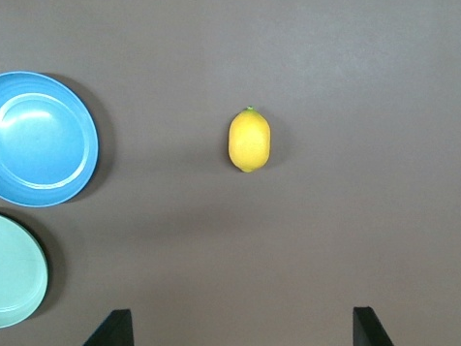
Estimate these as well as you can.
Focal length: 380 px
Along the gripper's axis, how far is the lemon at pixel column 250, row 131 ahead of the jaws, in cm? 36.4 cm
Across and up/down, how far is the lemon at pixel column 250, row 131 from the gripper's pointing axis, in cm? 1.1 cm left / 8.1 cm up
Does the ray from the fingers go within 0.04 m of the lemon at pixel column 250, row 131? No
